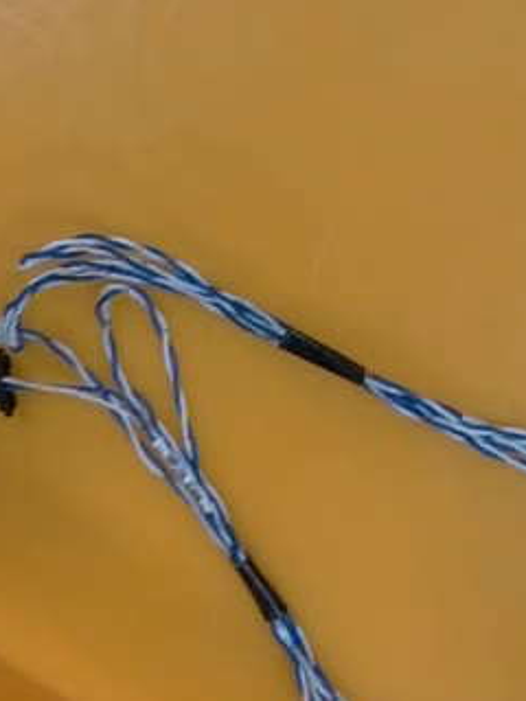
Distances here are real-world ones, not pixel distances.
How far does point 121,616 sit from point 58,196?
101mm

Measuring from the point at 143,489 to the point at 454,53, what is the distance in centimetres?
11.2

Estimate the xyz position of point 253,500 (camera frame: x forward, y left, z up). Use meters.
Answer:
(0.200, 0.002, -0.035)

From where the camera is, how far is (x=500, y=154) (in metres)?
0.188

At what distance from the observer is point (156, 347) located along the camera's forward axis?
0.639ft

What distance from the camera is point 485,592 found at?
0.202m

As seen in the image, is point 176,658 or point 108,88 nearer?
point 108,88

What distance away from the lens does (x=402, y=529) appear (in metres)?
0.200

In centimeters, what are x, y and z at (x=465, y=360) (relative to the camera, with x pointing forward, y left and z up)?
(19.4, -4.3, -0.3)

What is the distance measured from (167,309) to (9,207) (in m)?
0.041

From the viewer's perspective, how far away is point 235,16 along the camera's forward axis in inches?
7.26

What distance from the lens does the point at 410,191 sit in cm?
18.9

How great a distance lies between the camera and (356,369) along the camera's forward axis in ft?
0.627

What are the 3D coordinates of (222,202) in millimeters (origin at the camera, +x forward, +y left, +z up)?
(190, 9, 31)

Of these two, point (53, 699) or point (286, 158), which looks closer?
point (286, 158)

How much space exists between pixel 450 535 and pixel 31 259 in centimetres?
11.3

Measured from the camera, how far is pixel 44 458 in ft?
0.655

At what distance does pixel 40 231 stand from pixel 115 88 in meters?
0.034

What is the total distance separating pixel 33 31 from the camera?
0.185 meters

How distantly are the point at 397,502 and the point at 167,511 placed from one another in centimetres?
5.3
